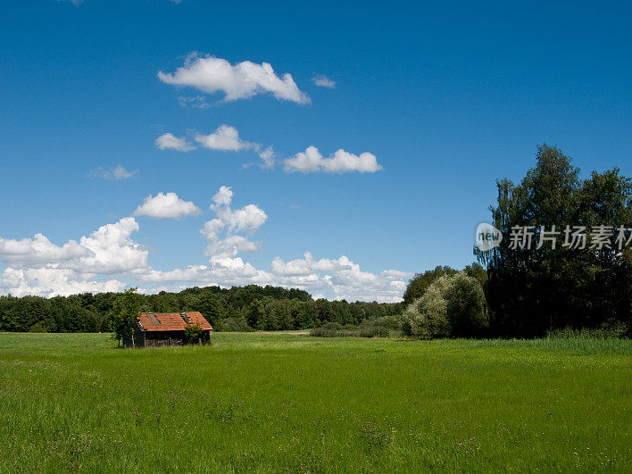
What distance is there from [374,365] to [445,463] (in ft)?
60.0

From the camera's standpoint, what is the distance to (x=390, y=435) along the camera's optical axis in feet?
35.4

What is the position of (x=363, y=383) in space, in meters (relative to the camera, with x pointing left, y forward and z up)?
(-2.04, 19.42, -6.26)

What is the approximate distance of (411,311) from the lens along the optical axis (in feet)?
213

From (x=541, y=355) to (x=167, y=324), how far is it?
42.9 metres

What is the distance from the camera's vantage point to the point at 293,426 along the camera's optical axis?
39.3 feet

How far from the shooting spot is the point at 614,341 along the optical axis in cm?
3504

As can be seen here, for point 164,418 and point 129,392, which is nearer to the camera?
point 164,418

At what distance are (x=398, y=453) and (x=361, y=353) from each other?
28655mm

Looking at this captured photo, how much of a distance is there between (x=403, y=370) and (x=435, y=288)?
4381cm

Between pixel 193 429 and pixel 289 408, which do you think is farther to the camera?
pixel 289 408

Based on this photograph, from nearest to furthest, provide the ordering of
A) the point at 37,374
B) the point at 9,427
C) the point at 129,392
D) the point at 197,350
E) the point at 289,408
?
1. the point at 9,427
2. the point at 289,408
3. the point at 129,392
4. the point at 37,374
5. the point at 197,350

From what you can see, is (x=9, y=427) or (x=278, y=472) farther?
(x=9, y=427)

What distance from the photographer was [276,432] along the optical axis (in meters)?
11.3

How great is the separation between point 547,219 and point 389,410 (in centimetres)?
4470

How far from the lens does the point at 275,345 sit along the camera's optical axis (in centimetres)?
5363

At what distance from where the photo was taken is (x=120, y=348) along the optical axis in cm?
5320

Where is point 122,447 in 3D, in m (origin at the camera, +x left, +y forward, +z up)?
(4.16, 9.79, -4.54)

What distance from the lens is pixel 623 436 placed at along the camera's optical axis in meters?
10.2

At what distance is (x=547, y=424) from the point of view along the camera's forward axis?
11.7 m

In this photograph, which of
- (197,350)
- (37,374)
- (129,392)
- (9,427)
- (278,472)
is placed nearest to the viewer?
(278,472)

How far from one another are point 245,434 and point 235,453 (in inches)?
69.6

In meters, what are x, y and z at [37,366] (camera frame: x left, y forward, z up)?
(15.66, 25.55, -7.28)
